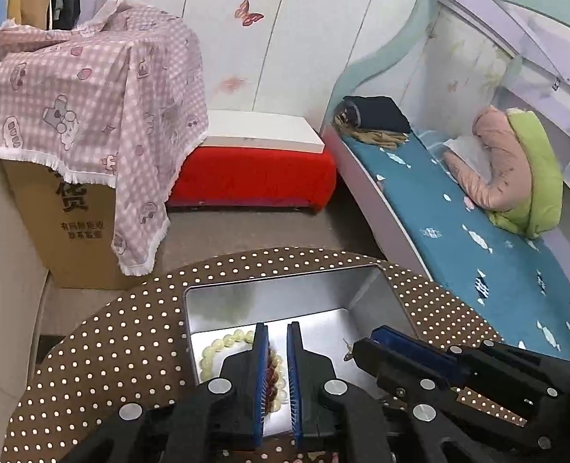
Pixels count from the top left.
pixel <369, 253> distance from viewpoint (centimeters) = 137.1
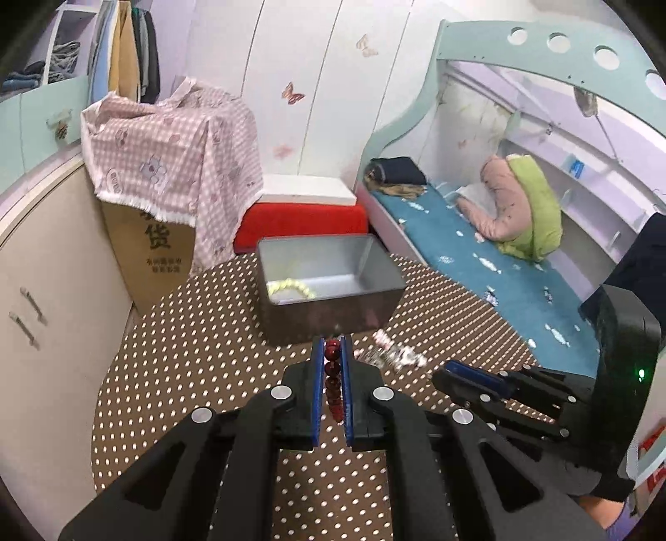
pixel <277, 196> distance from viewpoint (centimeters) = 122.5
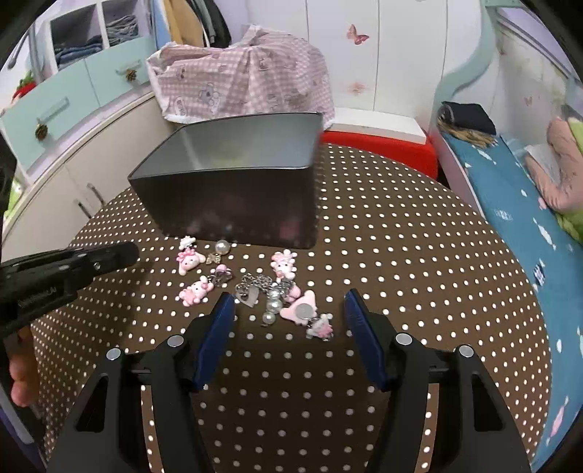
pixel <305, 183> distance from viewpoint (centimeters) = 12.0
